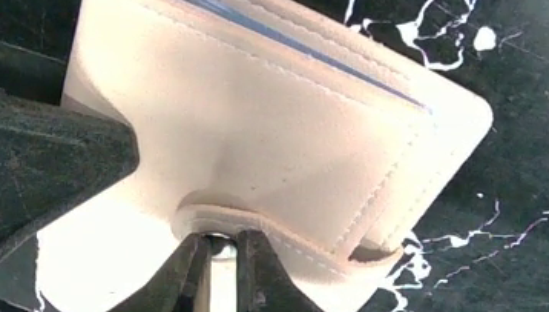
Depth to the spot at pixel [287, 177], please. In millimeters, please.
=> 139
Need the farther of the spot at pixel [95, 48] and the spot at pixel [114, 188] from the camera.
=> spot at pixel [114, 188]
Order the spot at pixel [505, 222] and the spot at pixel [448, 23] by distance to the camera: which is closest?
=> spot at pixel [448, 23]
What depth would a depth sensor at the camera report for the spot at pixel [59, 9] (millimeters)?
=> 145
